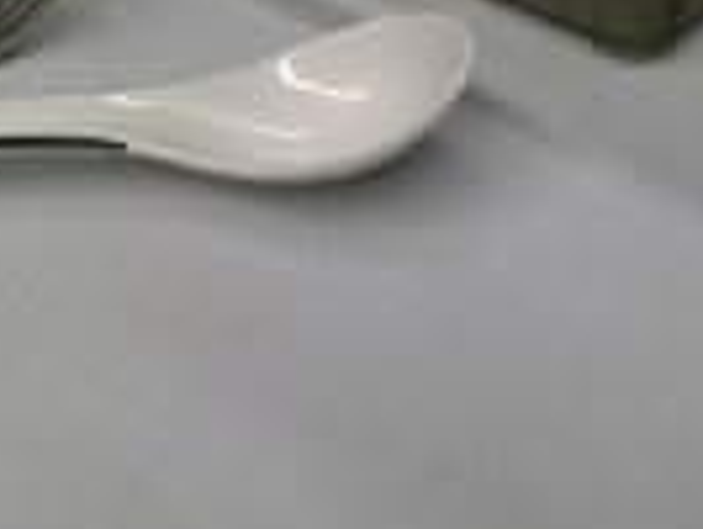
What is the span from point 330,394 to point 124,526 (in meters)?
0.039

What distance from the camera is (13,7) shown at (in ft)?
0.889

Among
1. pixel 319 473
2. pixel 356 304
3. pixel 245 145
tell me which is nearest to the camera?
pixel 319 473

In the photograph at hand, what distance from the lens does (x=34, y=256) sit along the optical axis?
21.5 cm

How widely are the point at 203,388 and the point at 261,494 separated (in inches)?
0.94

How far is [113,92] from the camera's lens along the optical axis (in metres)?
0.227

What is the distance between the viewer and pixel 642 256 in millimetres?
203

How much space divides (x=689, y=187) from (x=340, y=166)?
6.5 centimetres

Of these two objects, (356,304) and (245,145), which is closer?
(356,304)

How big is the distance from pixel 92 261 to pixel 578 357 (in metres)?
0.090

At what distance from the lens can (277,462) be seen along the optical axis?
0.177 m

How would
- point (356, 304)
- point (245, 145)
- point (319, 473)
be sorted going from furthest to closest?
point (245, 145), point (356, 304), point (319, 473)

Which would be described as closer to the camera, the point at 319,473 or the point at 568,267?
the point at 319,473

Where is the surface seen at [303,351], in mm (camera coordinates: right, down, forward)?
(-8, 15, 193)

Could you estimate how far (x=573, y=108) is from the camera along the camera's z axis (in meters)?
0.234

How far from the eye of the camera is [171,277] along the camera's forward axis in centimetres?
20.8

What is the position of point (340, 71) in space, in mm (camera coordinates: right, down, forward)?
(-2, -37, 225)

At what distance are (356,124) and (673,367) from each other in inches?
2.91

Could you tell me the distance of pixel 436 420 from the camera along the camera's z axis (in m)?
0.181

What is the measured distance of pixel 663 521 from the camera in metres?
0.165

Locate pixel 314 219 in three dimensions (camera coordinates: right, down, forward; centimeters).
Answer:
(-0.7, -0.8, 21.7)

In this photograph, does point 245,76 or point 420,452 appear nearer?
point 420,452
